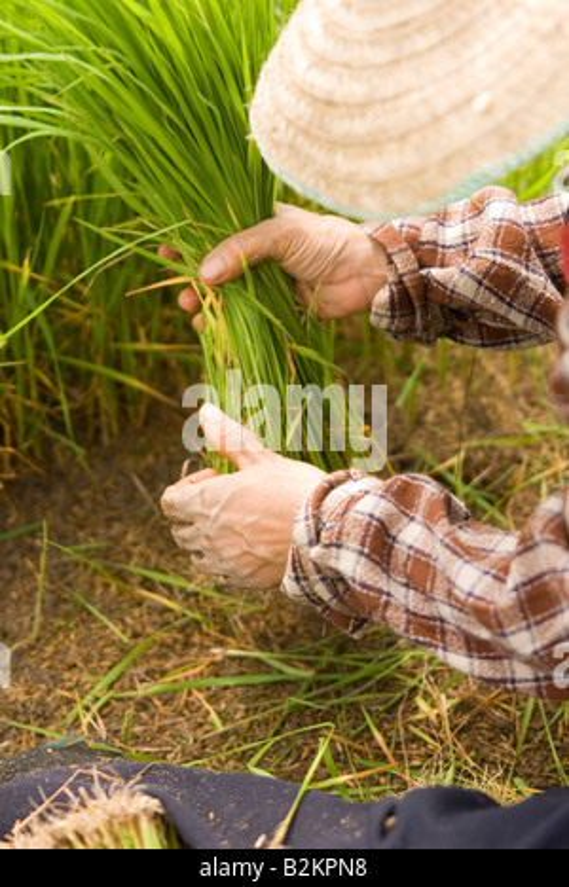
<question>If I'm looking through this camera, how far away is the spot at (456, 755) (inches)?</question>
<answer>50.2 inches</answer>
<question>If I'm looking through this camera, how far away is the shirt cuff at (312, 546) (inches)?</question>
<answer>43.9 inches</answer>
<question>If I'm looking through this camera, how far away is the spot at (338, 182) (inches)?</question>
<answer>41.0 inches</answer>
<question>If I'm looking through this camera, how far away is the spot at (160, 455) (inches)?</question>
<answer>60.1 inches</answer>
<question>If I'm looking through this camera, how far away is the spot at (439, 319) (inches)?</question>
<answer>51.9 inches</answer>
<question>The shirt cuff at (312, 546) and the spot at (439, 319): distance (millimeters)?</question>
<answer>290 millimeters</answer>
